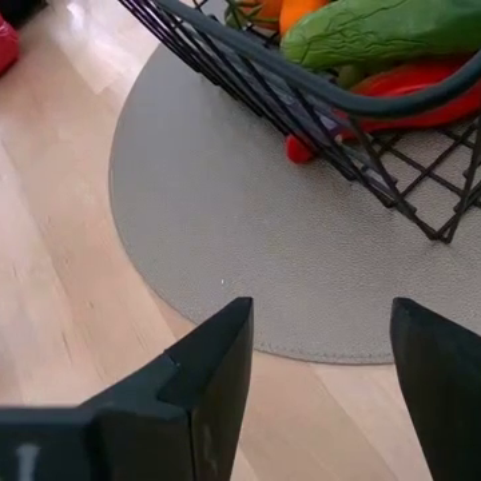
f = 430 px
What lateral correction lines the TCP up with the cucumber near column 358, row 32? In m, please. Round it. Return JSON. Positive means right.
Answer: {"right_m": 0.03}
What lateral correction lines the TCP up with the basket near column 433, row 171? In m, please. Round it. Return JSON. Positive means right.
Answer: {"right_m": 0.07}
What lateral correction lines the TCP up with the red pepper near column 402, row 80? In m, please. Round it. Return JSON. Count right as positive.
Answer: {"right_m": 0.05}
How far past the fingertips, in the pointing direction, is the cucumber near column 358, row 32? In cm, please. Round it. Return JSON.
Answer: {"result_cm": 15}
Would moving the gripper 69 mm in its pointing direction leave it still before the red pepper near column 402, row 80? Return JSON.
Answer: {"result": true}
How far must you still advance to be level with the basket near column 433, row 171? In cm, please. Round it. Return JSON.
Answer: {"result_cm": 13}
